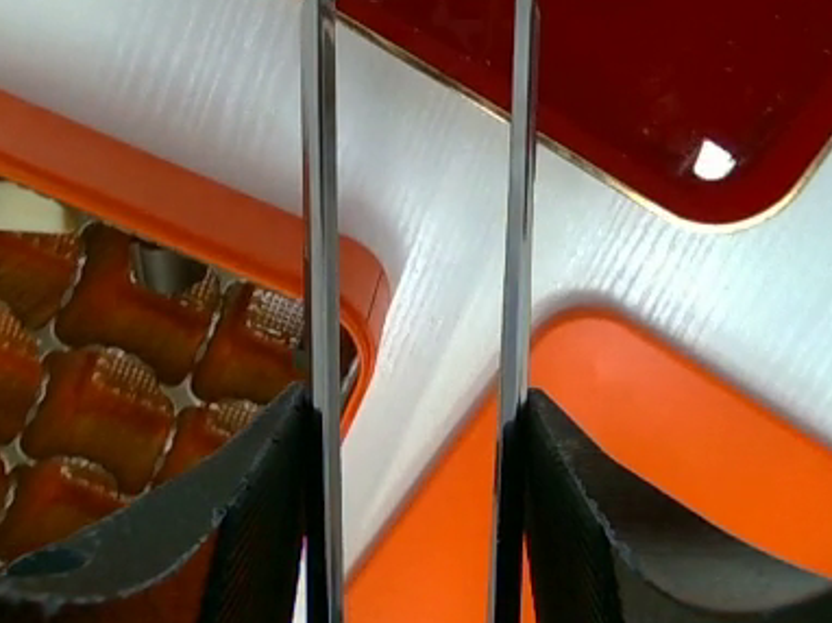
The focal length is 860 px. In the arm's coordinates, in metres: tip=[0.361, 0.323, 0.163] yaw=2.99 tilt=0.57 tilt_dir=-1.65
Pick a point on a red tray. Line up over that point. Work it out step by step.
Red tray: pixel (691, 38)
Spot straight below the gripper: (441, 225)
Offset right in the picture ≈ 0.077 m
Offset up in the picture ≈ 0.060 m
Picture right, in the arm's axes = (cos(yaw), sin(yaw)) = (cos(2.99), sin(2.99)) = (-0.989, 0.151)
Picture up, in the arm's axes = (-sin(yaw), cos(yaw)) = (-0.151, -0.989)
Move = offset right × picture right + offset up × picture up = 0.077 × (-0.989, 0.151) + 0.060 × (-0.151, -0.989) = (-0.085, -0.048) m
New position = tip + move = (0.361, 0.323) + (-0.085, -0.048) = (0.276, 0.275) m
Distance to move = √((-0.085)² + (-0.048)²) = 0.098 m
Already lined up (within 0.02 m)? 0.098 ≥ 0.02, so no
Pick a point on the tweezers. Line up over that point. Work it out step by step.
Tweezers: pixel (323, 543)
Spot straight below the gripper: (441, 225)
Offset right in the picture ≈ -0.013 m
Offset up in the picture ≈ -0.016 m
Picture right, in the arm's axes = (cos(yaw), sin(yaw)) = (cos(2.99), sin(2.99)) = (-0.989, 0.151)
Picture up, in the arm's axes = (-sin(yaw), cos(yaw)) = (-0.151, -0.989)
Move = offset right × picture right + offset up × picture up = -0.013 × (-0.989, 0.151) + (-0.016) × (-0.151, -0.989) = (0.015, 0.014) m
New position = tip + move = (0.361, 0.323) + (0.015, 0.014) = (0.376, 0.337) m
Distance to move = √(0.015² + 0.014²) = 0.021 m
Already lined up (within 0.02 m)? 0.021 ≥ 0.02, so no
